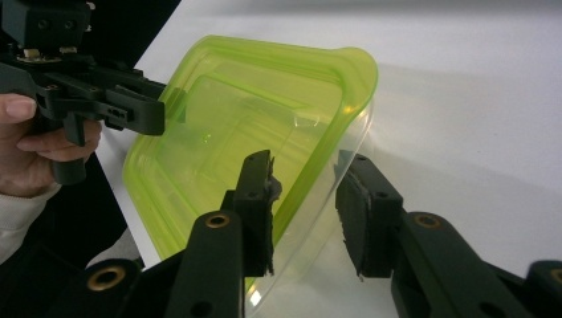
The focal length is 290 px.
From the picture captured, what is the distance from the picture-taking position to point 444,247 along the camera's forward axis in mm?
60

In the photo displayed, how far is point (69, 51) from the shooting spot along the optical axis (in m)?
0.223

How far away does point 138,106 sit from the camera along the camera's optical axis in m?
0.175

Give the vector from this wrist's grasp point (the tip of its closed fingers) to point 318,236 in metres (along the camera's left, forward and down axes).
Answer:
(-0.010, 0.027, 0.029)

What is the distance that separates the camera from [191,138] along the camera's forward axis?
18.4 cm

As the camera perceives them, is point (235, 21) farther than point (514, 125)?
Yes

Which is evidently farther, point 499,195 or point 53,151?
point 53,151

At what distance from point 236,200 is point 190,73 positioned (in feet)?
0.458

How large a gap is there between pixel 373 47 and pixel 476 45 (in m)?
0.054

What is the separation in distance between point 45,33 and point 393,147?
0.243 metres

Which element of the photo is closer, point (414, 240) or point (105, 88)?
point (414, 240)

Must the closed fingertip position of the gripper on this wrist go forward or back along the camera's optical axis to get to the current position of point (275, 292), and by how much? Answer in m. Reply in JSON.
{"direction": "forward", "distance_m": 0.030}

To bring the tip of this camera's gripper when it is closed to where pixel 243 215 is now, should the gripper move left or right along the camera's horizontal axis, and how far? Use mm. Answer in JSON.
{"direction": "left", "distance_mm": 18}

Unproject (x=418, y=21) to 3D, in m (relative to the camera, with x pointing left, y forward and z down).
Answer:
(-0.076, 0.157, -0.076)

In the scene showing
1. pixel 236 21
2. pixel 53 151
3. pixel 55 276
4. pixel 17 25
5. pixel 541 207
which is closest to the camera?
pixel 541 207

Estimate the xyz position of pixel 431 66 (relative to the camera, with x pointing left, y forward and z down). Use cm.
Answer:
(-7.5, 14.1, -4.6)

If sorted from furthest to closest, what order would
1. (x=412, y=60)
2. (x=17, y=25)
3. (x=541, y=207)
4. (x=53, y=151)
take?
(x=53, y=151)
(x=17, y=25)
(x=412, y=60)
(x=541, y=207)

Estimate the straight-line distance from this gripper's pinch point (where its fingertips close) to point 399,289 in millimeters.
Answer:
53

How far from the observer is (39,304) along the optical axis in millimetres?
374

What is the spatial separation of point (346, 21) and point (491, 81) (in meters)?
0.103

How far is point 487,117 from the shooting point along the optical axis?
117 mm

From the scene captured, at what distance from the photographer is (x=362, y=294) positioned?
0.118 meters

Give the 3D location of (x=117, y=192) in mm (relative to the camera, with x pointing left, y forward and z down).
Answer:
(168, 296, 34)

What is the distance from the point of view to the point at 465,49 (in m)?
0.134

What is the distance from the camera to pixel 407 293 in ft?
0.216

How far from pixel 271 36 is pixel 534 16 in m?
0.173

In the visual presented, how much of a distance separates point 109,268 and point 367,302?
97mm
